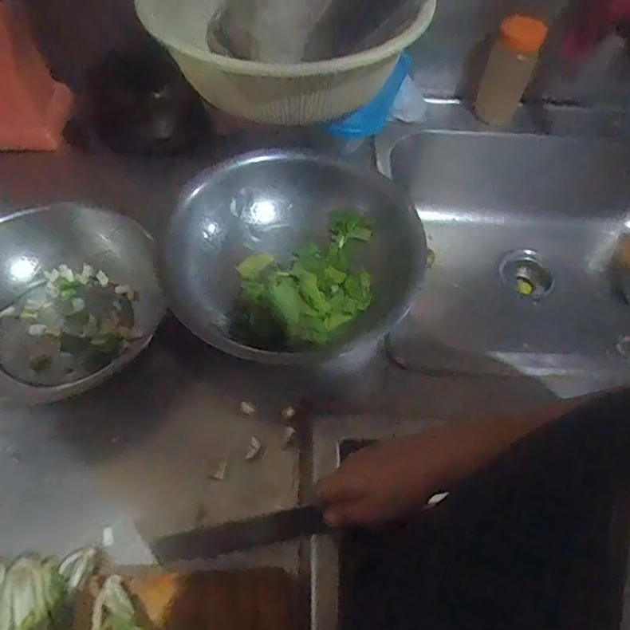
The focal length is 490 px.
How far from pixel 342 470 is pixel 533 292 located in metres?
0.674

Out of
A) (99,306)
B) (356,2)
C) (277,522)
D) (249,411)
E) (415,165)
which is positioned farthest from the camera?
(415,165)

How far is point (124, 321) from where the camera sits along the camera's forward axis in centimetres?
61.2

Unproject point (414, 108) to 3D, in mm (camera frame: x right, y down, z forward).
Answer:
(161, -335, 803)

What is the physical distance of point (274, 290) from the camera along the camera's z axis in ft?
1.960

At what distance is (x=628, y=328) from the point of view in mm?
929

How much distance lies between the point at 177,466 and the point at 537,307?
2.363ft

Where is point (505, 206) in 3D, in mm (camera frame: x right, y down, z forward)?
(386, -219, 1003)

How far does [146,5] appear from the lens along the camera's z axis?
1.774 feet

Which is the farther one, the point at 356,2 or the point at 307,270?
the point at 356,2

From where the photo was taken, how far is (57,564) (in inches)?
18.36

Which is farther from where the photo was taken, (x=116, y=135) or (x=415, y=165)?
(x=415, y=165)

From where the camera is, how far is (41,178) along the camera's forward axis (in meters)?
0.786

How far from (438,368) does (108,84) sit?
0.643 m

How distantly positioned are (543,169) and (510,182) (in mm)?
61

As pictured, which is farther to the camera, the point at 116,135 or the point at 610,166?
the point at 610,166

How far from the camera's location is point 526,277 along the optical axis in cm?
95.4

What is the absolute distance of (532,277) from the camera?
95.6 centimetres

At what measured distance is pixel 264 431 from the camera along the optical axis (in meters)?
0.551

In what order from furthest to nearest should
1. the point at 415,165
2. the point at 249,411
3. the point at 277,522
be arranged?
the point at 415,165
the point at 249,411
the point at 277,522

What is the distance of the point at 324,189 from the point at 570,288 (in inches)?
22.27

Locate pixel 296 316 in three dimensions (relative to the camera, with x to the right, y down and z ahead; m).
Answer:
(-0.022, 0.001, 0.592)

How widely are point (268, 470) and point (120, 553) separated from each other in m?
0.163
